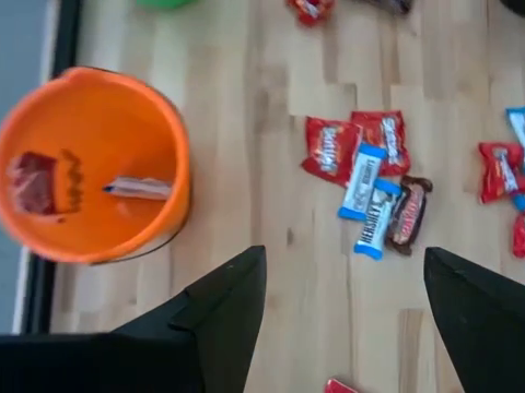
In the pointing direction, the distance still to close between the jaws and the pale packet at (137, 188) is 28.8 cm.
With the gripper as reference, the red candy at (30, 181) sits to the left.
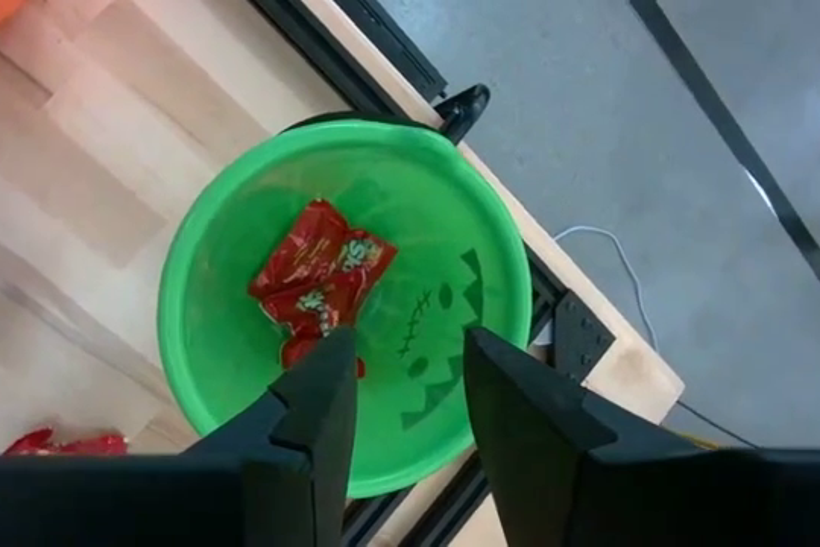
In the pointing direction, the distance still to close between the jaws and the green pail at (204, 242) is 9.9 cm.
With the gripper as reference, the green pail at (204, 242) sits to the left.
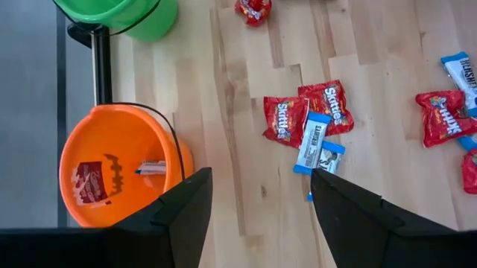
In the pointing direction, the distance still to close between the jaws and the bright orange plastic pail at (112, 175) is 24.5 cm.
With the gripper as reference, the bright orange plastic pail at (112, 175) sits to the left.
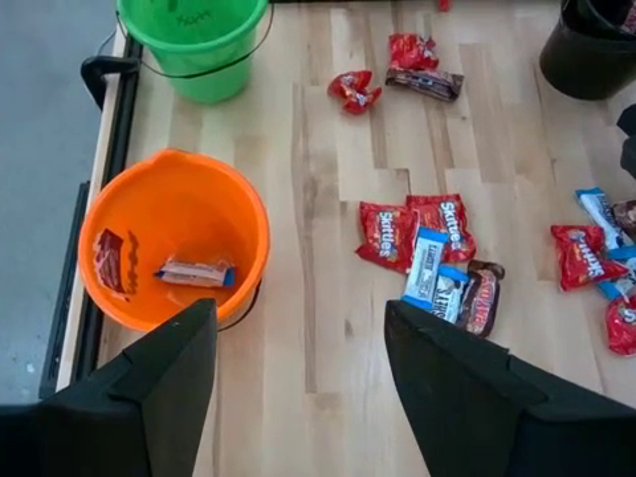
In the pointing direction, the distance still to close between the jaws and the orange pail at (175, 239) is 36.6 cm.
With the gripper as reference, the orange pail at (175, 239) sits to the left.
